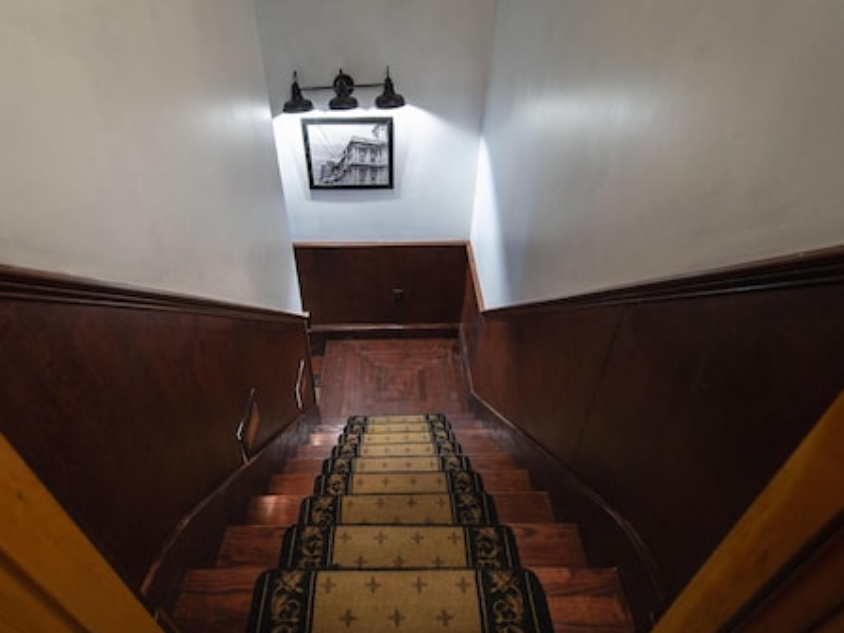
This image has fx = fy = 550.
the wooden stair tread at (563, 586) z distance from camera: 1.10 metres.
